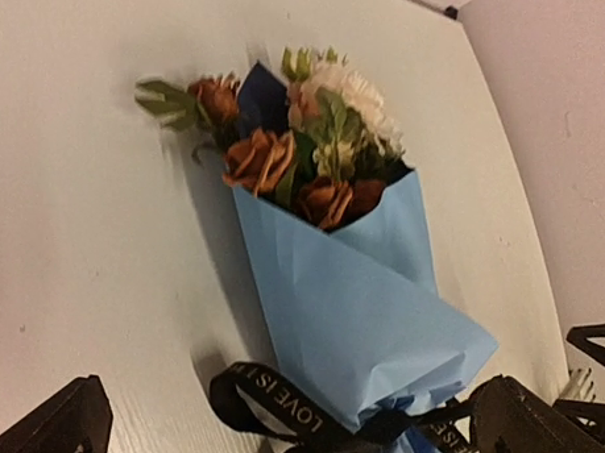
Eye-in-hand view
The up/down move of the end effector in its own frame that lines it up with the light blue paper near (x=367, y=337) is 0.111m down.
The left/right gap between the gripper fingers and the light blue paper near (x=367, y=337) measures 0.041m right.
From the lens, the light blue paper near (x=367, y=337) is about 0.258m away.
